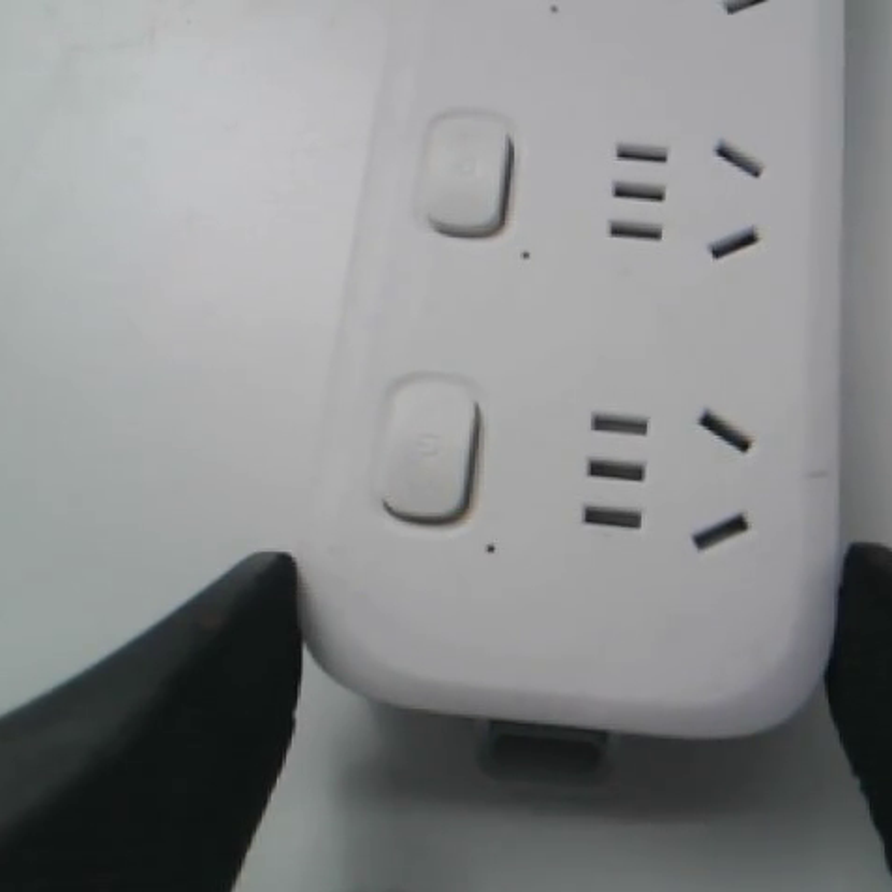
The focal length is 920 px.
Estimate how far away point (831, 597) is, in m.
0.11
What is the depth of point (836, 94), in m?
0.12
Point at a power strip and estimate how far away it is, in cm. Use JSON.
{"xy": [575, 515], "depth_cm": 10.3}
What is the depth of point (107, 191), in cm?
16.0
